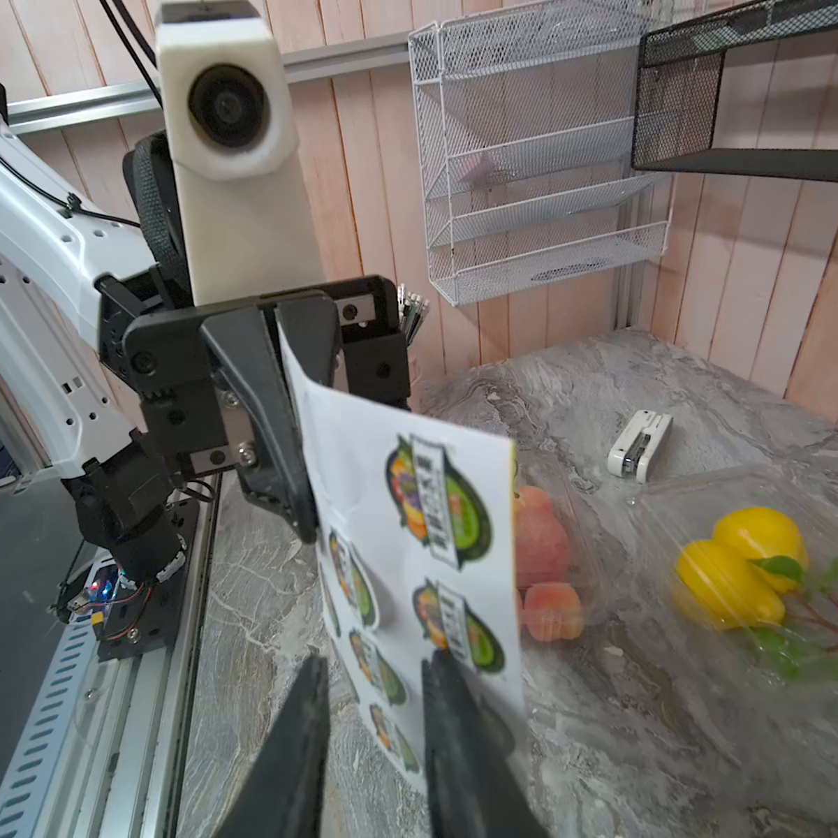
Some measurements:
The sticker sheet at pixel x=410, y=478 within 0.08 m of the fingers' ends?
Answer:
yep
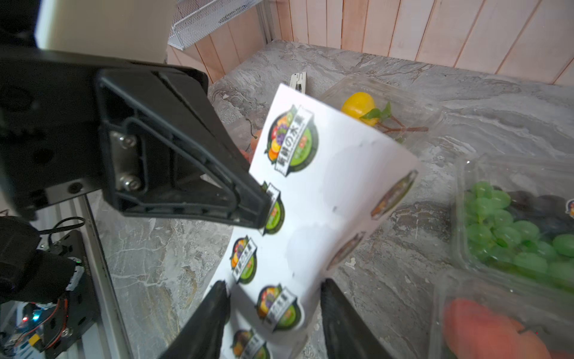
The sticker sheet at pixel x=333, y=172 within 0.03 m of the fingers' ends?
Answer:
nope
